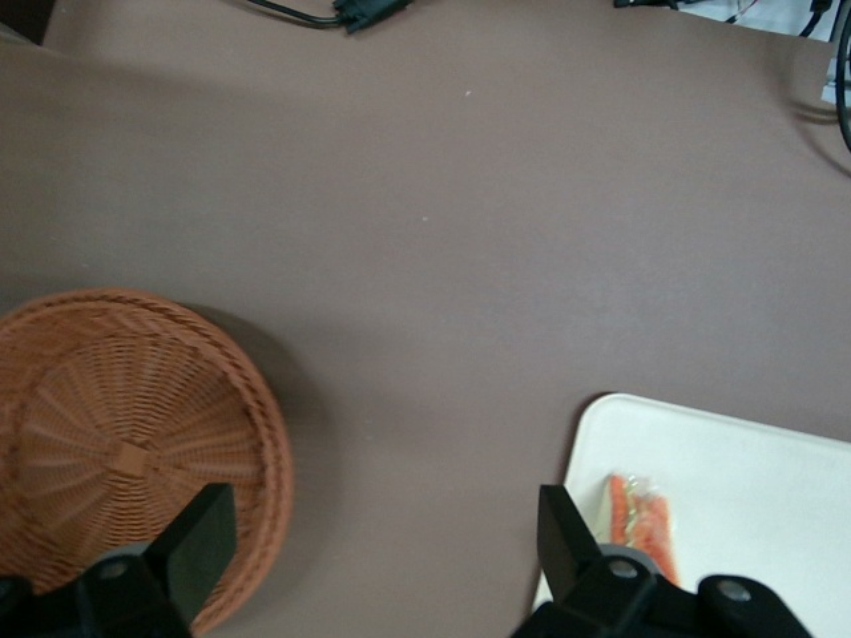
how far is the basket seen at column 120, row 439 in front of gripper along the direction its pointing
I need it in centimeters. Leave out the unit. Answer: 26.7
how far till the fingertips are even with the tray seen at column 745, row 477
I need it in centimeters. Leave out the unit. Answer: 26.8
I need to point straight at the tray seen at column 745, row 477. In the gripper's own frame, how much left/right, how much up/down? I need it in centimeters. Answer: right by 29.2, down by 12.8
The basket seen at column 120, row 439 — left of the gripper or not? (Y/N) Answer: Y
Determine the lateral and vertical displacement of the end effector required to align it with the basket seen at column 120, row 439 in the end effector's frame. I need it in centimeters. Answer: left by 25.2, down by 9.0
